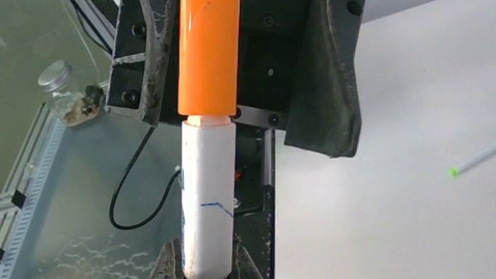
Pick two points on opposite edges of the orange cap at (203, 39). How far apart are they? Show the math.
True span ≈ 1.2 cm
Edges: (179, 39), (238, 41)
Apparent span = √((238 − 179)² + (41 − 39)²) = 59 px
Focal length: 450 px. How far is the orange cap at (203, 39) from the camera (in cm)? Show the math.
Depth = focal length × true span ÷ apparent span = 450 × 1.2 ÷ 59 = 9.2 cm
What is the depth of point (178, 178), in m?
0.708
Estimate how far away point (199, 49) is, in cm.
9.1
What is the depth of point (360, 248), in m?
0.511
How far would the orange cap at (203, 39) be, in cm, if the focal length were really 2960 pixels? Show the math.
Depth = focal length × true span ÷ apparent span = 2960 × 1.2 ÷ 59 = 60.2 cm
